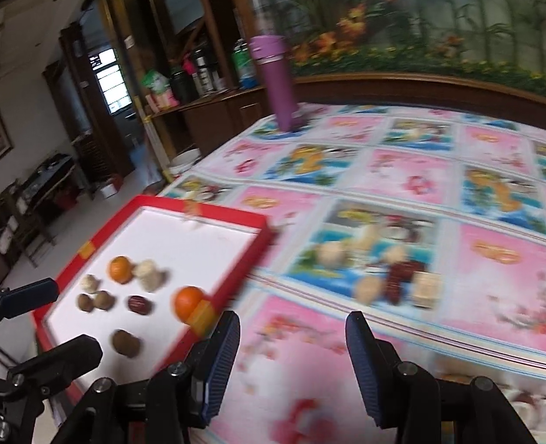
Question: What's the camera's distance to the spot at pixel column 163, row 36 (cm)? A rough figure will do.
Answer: 168 cm

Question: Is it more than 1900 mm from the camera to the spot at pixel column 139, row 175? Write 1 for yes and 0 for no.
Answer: 1

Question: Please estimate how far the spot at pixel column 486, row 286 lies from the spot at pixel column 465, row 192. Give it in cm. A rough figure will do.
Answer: 14 cm

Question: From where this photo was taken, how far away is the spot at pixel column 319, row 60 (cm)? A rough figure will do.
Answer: 120 cm

